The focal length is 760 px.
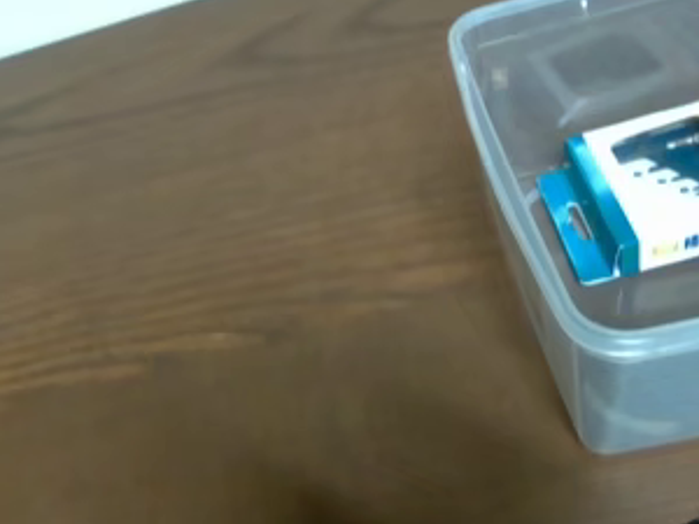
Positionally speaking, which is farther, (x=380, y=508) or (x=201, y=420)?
(x=201, y=420)

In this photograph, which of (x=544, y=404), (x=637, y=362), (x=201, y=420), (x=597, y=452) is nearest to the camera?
(x=637, y=362)

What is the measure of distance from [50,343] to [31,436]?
0.186 ft

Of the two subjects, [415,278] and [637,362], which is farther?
[415,278]

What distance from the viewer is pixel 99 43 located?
23.55 inches

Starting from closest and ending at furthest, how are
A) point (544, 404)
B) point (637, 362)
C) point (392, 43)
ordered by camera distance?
point (637, 362), point (544, 404), point (392, 43)

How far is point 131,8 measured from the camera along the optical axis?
0.605 metres

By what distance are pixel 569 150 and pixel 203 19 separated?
331 millimetres

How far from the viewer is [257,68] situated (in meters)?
0.529

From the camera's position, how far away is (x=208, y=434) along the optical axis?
34.6cm

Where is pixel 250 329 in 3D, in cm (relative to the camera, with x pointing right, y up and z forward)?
(-5.1, -3.4, 38.2)

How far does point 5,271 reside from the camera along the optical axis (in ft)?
1.462

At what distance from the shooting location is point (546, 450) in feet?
1.023

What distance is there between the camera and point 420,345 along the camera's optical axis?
1.169ft

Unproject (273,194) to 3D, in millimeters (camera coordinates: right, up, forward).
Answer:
(-45, 39, 443)

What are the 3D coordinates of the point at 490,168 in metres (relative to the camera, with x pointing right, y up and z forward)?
(0.050, 0.033, 0.275)

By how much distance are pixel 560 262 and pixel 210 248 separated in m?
0.187

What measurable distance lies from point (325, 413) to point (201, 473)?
62 mm

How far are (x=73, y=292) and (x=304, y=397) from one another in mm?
161

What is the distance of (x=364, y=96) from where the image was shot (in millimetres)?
485

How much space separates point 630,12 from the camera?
35.1cm

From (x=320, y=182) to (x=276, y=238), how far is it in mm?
47

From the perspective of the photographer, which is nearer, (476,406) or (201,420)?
(476,406)
